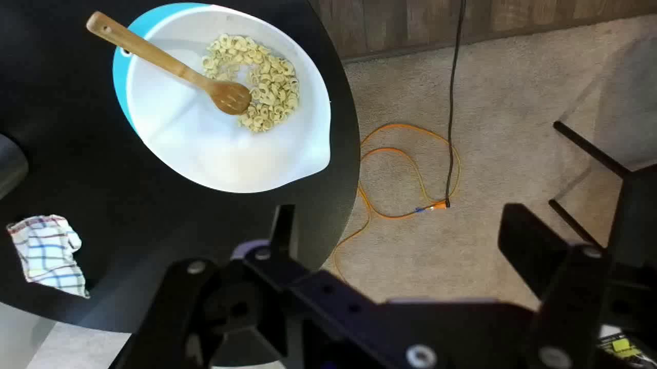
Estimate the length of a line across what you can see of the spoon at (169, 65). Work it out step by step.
Physical size ≈ 27.8 cm
Edge pixels: (86, 23), (247, 106)
Apparent size = √((247 - 86)² + (106 - 23)²) = 181 px
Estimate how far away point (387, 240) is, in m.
1.882
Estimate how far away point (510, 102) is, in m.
1.510
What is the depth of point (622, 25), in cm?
137.7
